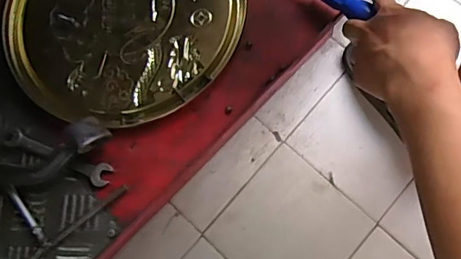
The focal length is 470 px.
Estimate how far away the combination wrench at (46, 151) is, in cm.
47.5
